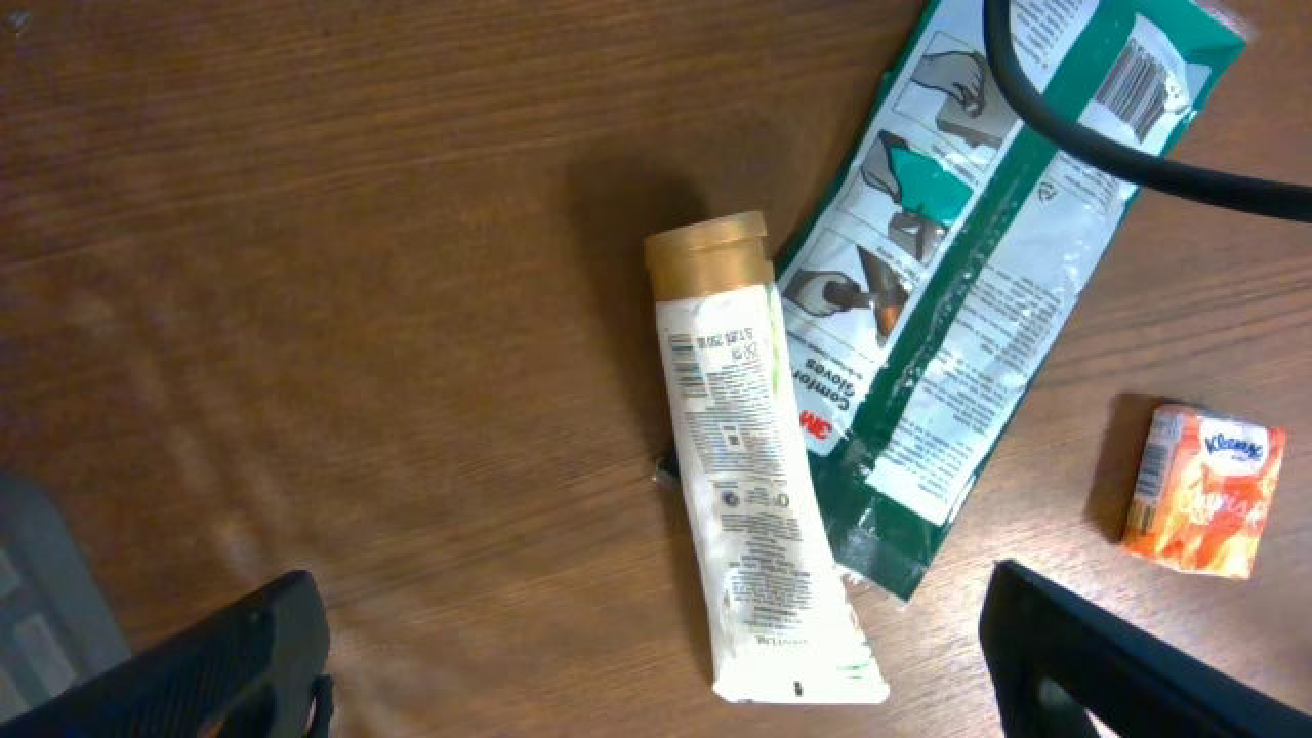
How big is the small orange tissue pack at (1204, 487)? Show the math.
Physical span: about 7.6 cm
Opposite edges: (1183, 570), (1222, 417)
Span in pixels = sqrt((1222 - 1183)^2 + (570 - 417)^2) = 158 px
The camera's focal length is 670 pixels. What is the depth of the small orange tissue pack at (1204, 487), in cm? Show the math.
Depth = focal length * physical span / span in pixels = 670 * 7.6 / 158 = 32.2 cm
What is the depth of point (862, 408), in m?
0.294
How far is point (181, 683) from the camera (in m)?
0.067
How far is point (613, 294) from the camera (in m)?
0.284
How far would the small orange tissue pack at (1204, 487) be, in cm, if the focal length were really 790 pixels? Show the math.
Depth = focal length * physical span / span in pixels = 790 * 7.6 / 158 = 38.0 cm
